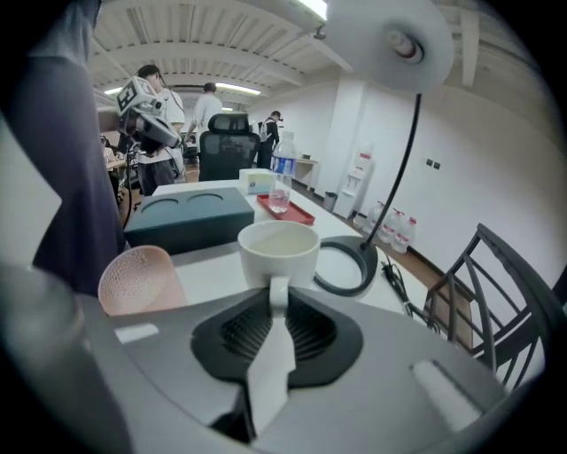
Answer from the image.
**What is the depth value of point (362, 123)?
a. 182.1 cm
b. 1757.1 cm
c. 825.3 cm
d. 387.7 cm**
a. 182.1 cm

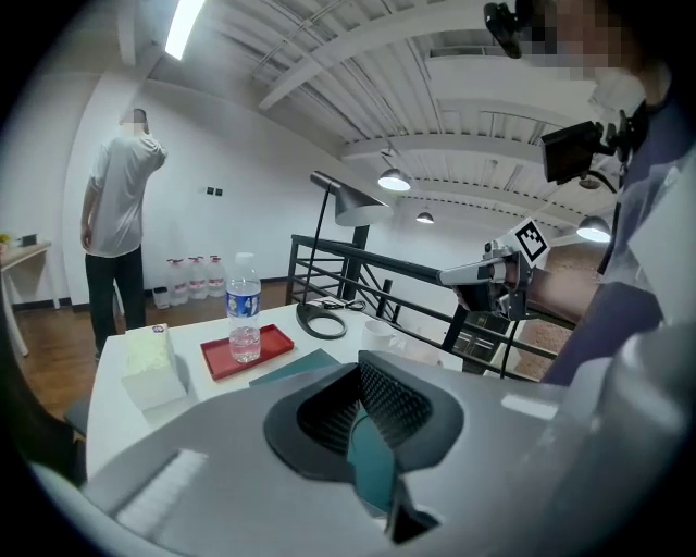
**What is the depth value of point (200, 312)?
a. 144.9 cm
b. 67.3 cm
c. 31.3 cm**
a. 144.9 cm

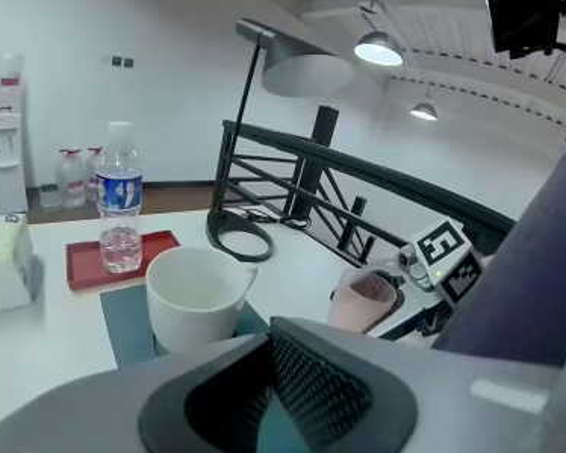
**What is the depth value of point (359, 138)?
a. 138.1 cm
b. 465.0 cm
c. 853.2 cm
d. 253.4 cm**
b. 465.0 cm

